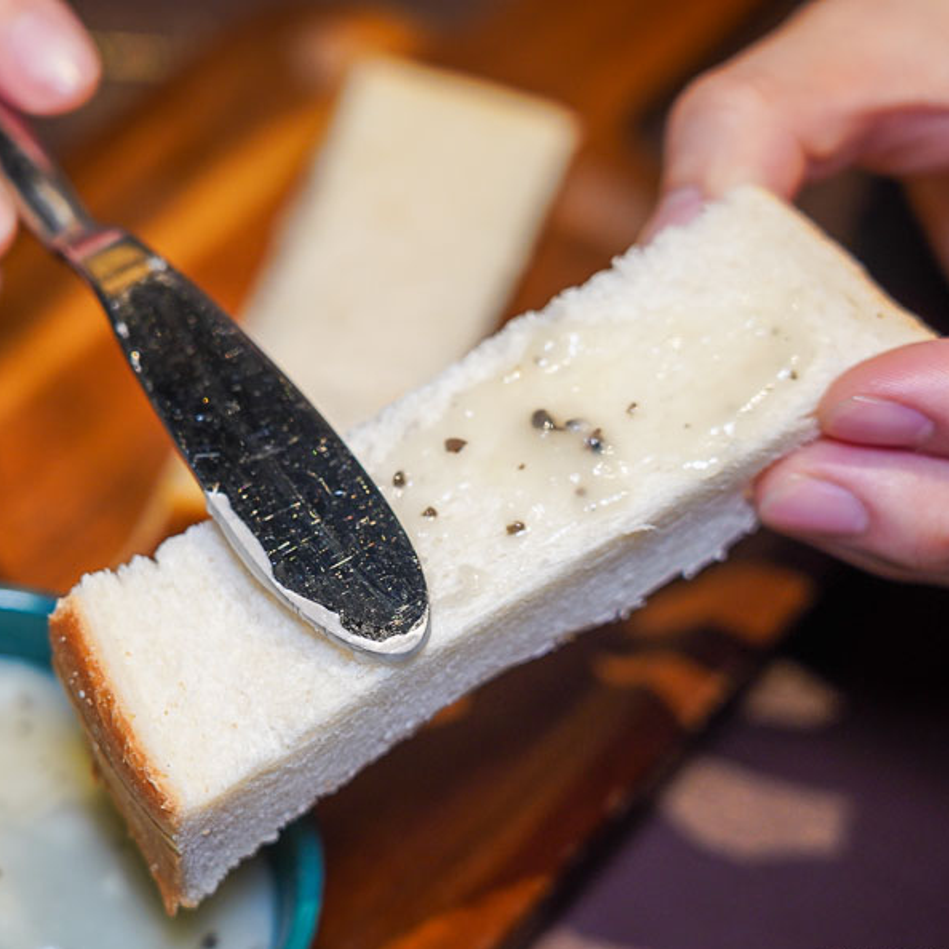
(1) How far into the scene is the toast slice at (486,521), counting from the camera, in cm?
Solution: 19.6 centimeters
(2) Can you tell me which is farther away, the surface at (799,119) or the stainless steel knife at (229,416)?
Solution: the surface at (799,119)
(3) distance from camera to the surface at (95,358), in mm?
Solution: 279 millimeters
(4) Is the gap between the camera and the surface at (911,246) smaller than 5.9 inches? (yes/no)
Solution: no
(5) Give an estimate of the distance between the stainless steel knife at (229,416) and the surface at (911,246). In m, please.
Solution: 0.143 meters
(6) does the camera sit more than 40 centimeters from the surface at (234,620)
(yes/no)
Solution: no
